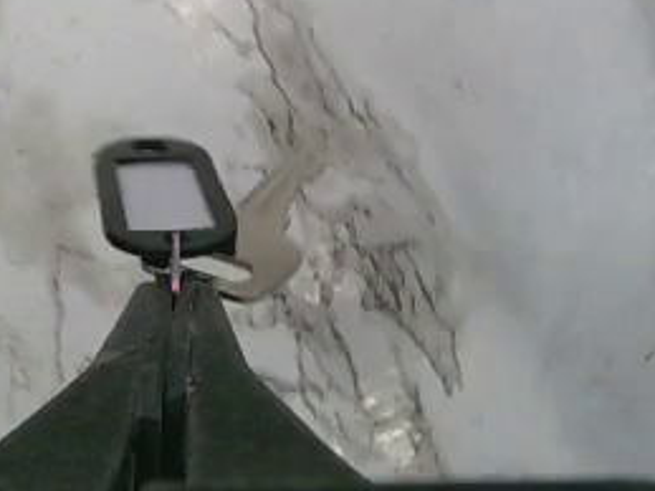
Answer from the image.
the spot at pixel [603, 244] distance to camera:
24 centimeters
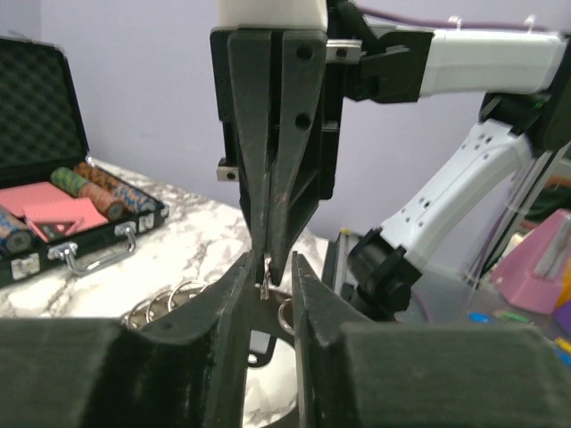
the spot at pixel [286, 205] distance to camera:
17 centimeters
